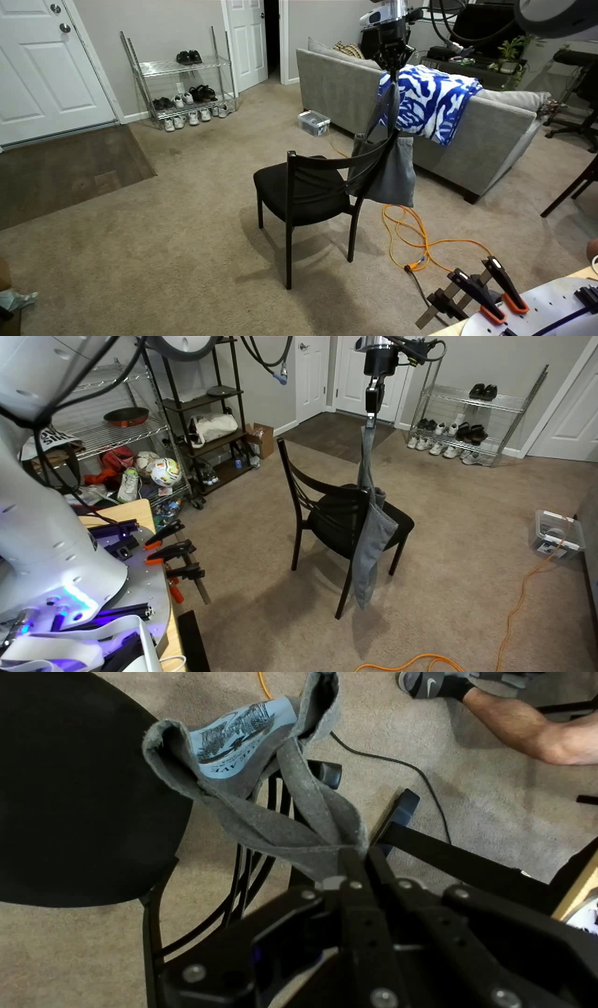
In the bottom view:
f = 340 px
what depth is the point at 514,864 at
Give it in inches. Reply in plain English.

Seen from the camera, the point at 514,864 lies at a depth of 65.2 inches.

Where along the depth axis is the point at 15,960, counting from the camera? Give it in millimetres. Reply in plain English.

Relative to the camera, the point at 15,960 sits at a depth of 1134 millimetres.

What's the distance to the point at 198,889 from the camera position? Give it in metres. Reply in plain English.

From the lens, the point at 198,889 is about 1.247 metres away.

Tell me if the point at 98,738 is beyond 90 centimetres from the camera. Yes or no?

No

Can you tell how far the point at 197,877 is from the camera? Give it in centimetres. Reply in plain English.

Relative to the camera, the point at 197,877 sits at a depth of 123.1 centimetres.

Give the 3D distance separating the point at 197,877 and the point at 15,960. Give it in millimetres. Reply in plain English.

The segment joining the point at 197,877 and the point at 15,960 has a length of 639 millimetres.

